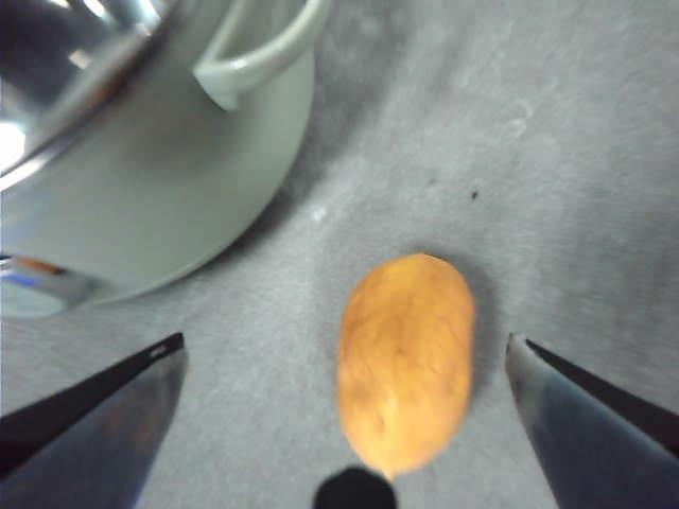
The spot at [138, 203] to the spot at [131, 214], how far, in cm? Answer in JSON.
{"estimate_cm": 0.6}

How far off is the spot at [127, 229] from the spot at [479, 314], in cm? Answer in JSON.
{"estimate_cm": 16.9}

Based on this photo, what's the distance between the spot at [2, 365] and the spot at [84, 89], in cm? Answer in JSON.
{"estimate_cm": 22.1}

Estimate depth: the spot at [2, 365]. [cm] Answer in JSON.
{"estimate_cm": 28.5}

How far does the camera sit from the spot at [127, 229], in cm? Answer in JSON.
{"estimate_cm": 19.1}

